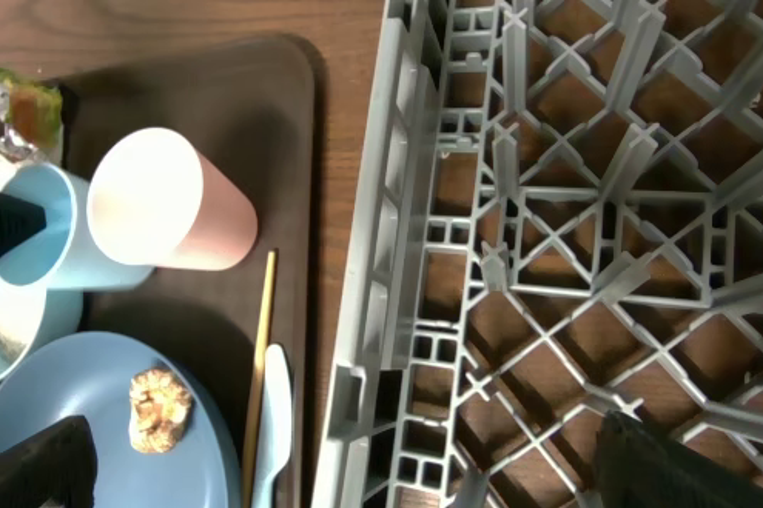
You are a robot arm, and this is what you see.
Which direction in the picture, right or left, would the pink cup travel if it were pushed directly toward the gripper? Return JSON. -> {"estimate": "right"}
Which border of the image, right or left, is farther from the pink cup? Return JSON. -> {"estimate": "right"}
